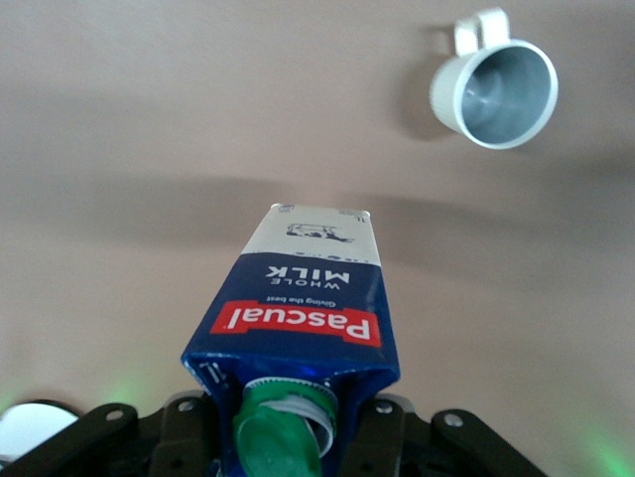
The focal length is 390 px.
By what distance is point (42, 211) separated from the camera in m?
0.46

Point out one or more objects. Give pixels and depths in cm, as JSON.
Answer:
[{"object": "milk", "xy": [298, 298], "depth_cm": 14.1}]

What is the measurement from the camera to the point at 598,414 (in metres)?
0.57

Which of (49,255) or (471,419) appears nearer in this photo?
(471,419)

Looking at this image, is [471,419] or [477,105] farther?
[477,105]

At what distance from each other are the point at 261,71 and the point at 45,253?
36.0 cm

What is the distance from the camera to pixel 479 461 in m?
0.09

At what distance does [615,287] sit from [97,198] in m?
0.65

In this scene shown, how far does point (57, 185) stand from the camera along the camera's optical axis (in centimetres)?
45.1

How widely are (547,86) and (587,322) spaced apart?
13.44 inches

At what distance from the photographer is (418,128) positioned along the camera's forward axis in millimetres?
416

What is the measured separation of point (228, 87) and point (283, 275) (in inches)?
12.38

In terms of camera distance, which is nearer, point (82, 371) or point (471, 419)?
point (471, 419)

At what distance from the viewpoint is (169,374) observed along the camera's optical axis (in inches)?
22.00

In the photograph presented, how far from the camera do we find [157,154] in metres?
0.43

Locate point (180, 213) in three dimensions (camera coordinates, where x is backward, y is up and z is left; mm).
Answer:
(-461, 35, 169)

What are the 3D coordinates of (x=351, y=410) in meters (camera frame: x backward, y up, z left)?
(-0.117, -0.051, -0.009)

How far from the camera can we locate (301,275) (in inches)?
6.23
